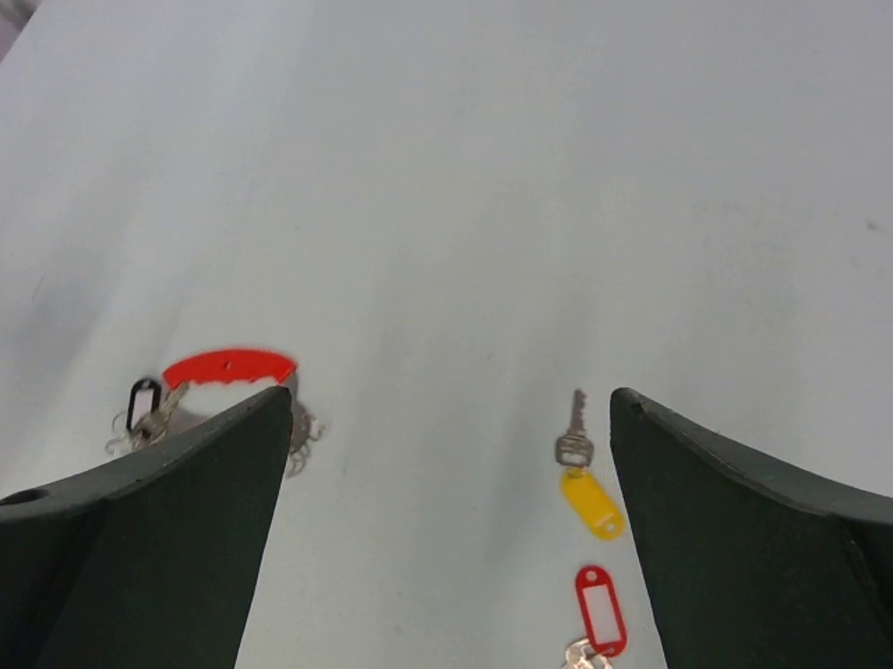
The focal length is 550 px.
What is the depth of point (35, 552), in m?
0.06
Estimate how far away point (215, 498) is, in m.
0.10
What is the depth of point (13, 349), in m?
0.49
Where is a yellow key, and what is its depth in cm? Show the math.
Pixel: (596, 509)
Edge pixels: (565, 469), (617, 536)
Span in pixels = √((617 - 565)² + (536 - 469)²) = 85 px
Actual span ≈ 5.1 cm
Depth = focal length · actual span / span in pixels = 550 · 5.1 / 85 = 33.0 cm
